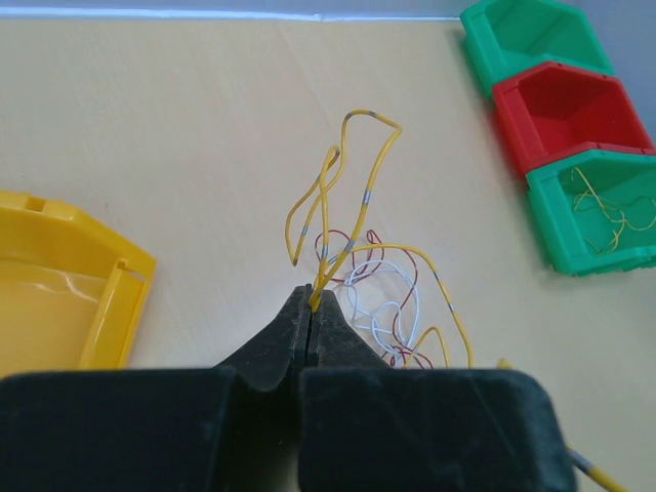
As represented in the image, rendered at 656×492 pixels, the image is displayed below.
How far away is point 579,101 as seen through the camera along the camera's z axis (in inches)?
20.93

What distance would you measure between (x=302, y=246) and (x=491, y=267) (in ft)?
0.670

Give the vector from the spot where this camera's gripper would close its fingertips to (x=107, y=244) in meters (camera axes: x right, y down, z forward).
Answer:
(-0.112, -0.020, 0.061)

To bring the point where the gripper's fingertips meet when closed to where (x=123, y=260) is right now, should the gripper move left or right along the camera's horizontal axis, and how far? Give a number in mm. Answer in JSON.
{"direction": "left", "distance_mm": 110}

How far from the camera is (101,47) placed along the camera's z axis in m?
0.317

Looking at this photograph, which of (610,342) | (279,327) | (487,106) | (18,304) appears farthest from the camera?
(487,106)

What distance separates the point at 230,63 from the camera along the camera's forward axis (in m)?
0.365

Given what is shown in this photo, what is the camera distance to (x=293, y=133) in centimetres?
36.4

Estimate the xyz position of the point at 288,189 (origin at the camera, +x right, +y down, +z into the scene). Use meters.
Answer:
(-0.036, -0.053, 0.339)

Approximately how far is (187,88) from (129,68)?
0.148 ft

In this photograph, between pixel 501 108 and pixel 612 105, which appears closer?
pixel 501 108

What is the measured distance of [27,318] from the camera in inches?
9.13

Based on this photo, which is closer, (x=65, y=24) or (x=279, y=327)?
(x=279, y=327)

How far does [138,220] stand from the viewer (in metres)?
0.279

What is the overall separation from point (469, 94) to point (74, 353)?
49.7 cm

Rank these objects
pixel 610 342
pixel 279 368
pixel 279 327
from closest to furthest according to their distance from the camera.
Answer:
pixel 279 368
pixel 279 327
pixel 610 342

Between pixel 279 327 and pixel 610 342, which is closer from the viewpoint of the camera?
pixel 279 327

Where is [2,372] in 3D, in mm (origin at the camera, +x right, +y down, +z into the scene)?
(-181, 66, 219)

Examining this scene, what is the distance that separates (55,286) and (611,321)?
53.6 centimetres

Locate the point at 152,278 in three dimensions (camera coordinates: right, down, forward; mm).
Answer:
(-108, 16, 242)

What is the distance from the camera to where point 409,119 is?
17.27 inches

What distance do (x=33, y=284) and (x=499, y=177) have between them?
45.3 centimetres

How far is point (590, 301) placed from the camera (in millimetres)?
452

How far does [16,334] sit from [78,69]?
0.201 meters

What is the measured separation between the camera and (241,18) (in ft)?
1.281

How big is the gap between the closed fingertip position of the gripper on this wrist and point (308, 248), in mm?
178

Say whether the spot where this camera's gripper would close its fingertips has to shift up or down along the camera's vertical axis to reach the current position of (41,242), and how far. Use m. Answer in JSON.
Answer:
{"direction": "up", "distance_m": 0.021}
